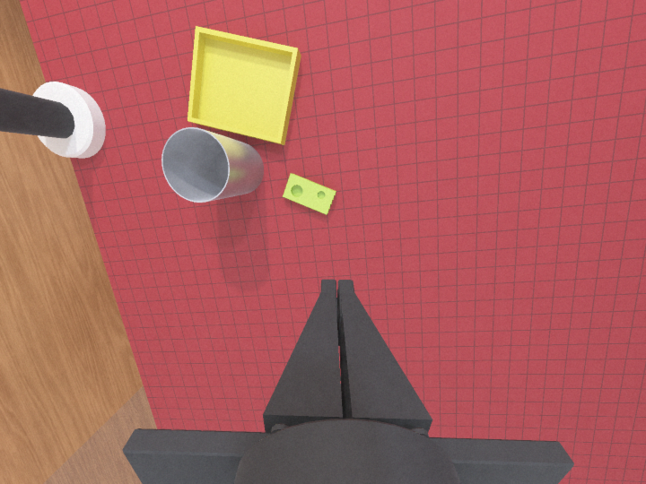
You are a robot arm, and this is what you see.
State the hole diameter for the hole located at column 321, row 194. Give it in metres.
0.01

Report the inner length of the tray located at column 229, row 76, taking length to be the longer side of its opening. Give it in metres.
0.11

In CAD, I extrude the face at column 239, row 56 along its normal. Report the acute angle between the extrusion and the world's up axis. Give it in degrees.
0

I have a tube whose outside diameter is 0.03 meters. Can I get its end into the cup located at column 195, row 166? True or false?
true

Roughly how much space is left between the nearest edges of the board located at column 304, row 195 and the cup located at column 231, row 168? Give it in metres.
0.03

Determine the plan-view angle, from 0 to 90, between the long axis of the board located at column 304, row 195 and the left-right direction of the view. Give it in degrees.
21

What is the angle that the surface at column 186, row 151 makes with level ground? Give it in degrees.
89

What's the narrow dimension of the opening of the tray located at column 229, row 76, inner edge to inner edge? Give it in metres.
0.09

